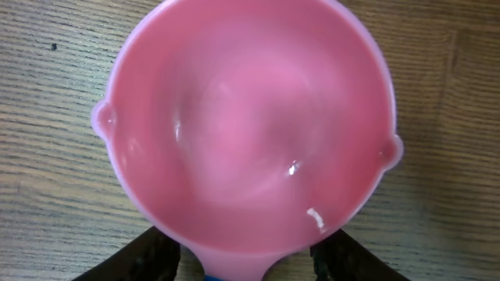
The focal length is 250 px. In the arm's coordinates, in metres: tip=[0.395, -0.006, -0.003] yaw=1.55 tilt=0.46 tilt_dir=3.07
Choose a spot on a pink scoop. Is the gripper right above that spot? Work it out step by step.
Pink scoop: pixel (244, 116)
Going straight down, the gripper lands at: (248, 230)
Error right in the image ≈ -0.002 m
Error up in the image ≈ 0.043 m
Image right, in the arm's axes = (cos(yaw), sin(yaw)) = (cos(1.55), sin(1.55)) = (0.021, 1.000)
Image up, in the arm's axes = (-sin(yaw), cos(yaw)) = (-1.000, 0.021)
Move = error right · image right + error up · image up = -0.002 · (0.021, 1.000) + 0.043 · (-1.000, 0.021) = (-0.043, -0.001) m
Goal = tip + move = (0.395, -0.006) + (-0.043, -0.001) = (0.352, -0.007) m
Length of the move = √((-0.043)² + (-0.001)²) = 0.043 m
Lined up (within 0.02 m)? 0.043 ≥ 0.02, so no
